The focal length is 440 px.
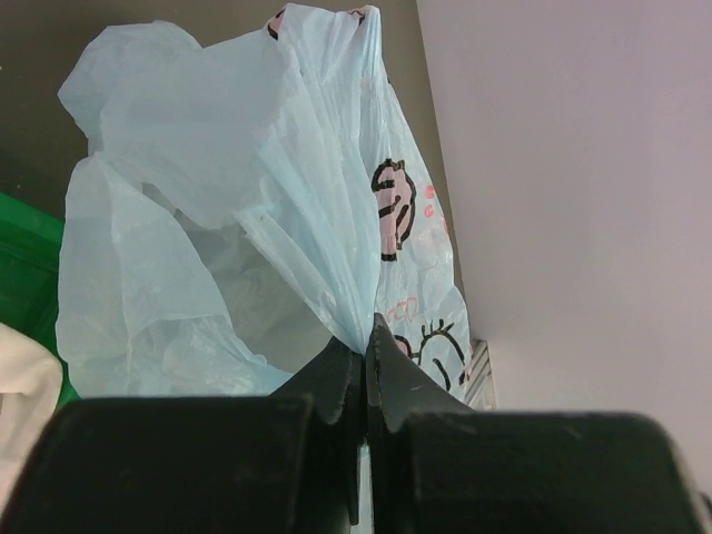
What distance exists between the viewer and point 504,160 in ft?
2.306

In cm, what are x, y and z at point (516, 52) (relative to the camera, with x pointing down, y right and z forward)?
(-31.3, 22.6, 62.7)

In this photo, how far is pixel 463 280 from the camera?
0.849 meters

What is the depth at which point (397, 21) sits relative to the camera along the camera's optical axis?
1.938 ft

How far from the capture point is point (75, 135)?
0.284 meters

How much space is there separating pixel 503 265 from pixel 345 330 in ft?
2.373

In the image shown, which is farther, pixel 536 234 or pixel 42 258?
pixel 536 234

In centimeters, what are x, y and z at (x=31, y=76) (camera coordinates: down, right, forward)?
(-11.8, -20.3, 26.4)

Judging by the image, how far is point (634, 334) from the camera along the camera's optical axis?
2.326 ft

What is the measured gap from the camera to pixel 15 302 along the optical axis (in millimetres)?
262

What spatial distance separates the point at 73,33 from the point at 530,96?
57.7 cm

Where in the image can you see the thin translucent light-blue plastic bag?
(211, 211)

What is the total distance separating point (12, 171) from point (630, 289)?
770 mm

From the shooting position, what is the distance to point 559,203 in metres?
0.686

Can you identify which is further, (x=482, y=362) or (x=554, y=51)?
(x=482, y=362)

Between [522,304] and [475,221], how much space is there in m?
0.178

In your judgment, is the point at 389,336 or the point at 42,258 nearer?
the point at 389,336

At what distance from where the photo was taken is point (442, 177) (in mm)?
727
